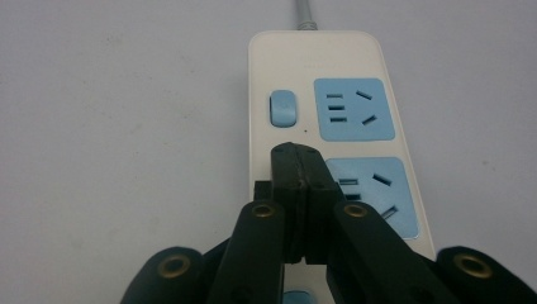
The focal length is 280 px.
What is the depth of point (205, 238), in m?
0.130
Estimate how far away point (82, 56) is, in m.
0.171
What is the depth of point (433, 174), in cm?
14.9
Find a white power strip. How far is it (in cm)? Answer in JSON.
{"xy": [323, 107], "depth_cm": 12.7}
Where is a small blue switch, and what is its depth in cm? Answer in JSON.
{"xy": [283, 96], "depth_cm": 12.7}
